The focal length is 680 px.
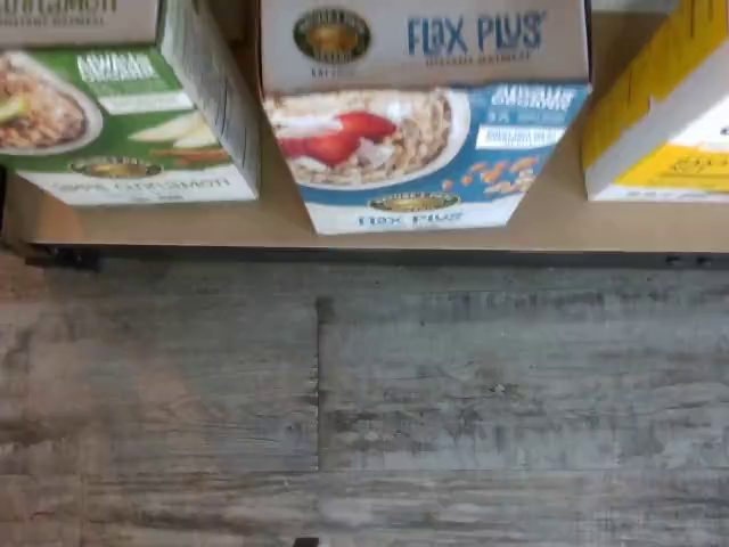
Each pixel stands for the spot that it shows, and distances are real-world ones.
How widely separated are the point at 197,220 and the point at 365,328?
0.150 meters

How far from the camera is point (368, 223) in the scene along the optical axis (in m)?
0.416

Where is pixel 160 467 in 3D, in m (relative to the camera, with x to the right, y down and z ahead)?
(-0.161, 0.136, 0.518)

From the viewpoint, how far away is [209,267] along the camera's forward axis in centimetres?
53.4

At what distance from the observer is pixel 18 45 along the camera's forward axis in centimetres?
25.9

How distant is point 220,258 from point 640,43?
323 millimetres

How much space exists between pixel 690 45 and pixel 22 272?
1.595 feet

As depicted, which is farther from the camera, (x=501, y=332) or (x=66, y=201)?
(x=501, y=332)

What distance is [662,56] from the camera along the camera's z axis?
0.328 m

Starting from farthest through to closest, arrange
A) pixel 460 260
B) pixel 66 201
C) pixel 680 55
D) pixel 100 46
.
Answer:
pixel 460 260, pixel 66 201, pixel 680 55, pixel 100 46

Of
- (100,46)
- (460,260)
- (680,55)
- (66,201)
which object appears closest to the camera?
(100,46)

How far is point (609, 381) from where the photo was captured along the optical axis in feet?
1.685

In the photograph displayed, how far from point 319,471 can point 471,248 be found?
202mm

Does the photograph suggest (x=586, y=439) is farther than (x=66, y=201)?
Yes

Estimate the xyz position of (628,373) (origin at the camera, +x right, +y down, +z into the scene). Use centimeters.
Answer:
(18.9, 6.5, 51.4)

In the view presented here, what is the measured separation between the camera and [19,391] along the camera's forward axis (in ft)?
1.736

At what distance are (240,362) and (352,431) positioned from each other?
10.0 centimetres

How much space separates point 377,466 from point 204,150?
271 millimetres

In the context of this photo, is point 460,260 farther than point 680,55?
Yes

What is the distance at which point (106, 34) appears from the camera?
26.0cm

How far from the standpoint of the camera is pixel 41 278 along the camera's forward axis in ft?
1.767

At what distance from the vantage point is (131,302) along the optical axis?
0.533m

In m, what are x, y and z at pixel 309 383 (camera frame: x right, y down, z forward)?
(-0.049, 0.074, 0.521)
